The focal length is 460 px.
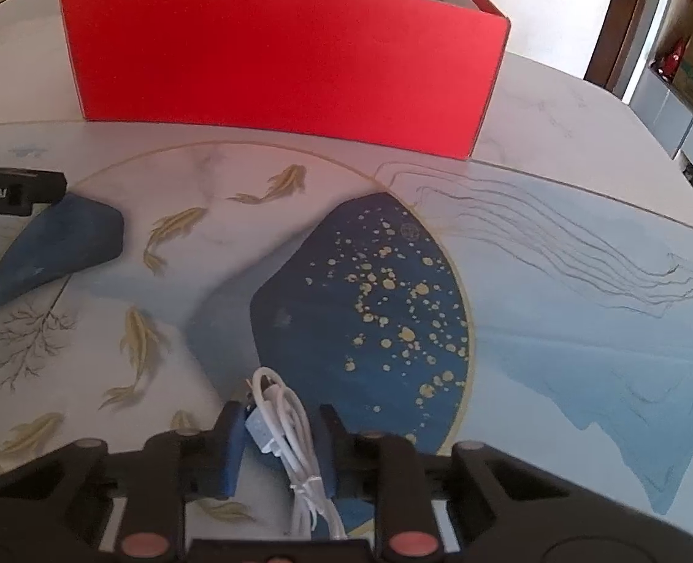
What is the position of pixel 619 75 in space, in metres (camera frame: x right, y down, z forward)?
(1.863, -1.371, 2.415)

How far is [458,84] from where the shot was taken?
0.839ft

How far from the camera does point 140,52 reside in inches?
9.51

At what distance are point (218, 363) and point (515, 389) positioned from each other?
0.131 metres

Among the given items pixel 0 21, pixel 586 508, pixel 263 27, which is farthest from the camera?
pixel 0 21

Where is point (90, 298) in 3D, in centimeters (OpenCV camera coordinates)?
(-11.9, 0.7, 18.9)

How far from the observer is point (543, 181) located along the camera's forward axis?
309 mm

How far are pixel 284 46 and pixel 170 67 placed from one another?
7.5cm

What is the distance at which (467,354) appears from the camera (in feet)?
0.660

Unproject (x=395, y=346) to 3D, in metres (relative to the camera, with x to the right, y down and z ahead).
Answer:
(0.022, 0.028, 0.199)

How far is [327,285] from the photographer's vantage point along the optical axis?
0.214m

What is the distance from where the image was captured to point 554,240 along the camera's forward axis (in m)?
0.267

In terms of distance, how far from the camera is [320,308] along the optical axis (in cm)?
20.6

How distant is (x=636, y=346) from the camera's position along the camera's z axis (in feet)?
0.729

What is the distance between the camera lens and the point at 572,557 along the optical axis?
50mm

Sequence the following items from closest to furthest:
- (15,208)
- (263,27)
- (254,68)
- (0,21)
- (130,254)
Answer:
(15,208)
(130,254)
(263,27)
(254,68)
(0,21)

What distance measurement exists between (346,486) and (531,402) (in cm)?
12.8

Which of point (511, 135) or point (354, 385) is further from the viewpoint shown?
point (511, 135)

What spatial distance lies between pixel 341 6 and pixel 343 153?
0.096 m

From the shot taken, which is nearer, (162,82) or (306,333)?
(306,333)

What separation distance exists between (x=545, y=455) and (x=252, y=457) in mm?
123

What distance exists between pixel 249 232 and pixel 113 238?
0.238 feet

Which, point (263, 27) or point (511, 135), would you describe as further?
point (511, 135)
